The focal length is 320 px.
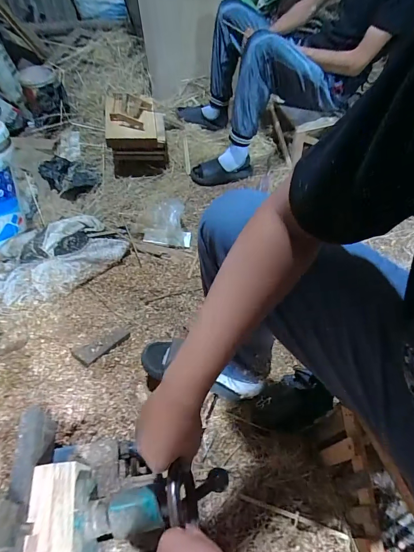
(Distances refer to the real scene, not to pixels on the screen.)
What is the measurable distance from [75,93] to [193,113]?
0.565 metres

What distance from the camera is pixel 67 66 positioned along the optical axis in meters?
1.675

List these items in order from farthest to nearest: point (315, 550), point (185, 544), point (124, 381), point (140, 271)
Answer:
point (140, 271) → point (124, 381) → point (315, 550) → point (185, 544)

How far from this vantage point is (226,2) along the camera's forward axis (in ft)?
3.808

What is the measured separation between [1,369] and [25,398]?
0.142m

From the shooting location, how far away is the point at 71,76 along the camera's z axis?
1.587 metres

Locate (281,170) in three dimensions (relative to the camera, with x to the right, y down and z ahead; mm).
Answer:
(310, -436, 1361)

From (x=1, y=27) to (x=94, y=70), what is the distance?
0.506 m

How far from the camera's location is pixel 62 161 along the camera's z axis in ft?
4.214

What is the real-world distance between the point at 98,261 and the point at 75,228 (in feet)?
0.533

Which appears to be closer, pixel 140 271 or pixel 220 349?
pixel 220 349

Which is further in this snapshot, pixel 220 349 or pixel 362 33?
pixel 362 33

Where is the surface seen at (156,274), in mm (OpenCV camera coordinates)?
(-159, -5, 1015)

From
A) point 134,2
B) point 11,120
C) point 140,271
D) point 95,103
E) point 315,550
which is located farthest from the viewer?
point 134,2

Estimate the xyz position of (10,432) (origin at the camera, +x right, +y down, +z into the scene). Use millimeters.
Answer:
(-357, 285, 574)

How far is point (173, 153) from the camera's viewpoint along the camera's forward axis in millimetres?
1413

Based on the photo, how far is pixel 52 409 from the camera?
624mm

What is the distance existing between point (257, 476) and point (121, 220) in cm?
88.9

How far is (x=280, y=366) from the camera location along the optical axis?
0.853 m

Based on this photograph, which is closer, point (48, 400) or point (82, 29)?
point (48, 400)

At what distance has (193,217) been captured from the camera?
120.7 centimetres

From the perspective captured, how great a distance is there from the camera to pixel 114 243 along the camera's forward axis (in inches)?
39.78

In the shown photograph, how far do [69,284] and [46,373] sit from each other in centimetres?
28.0
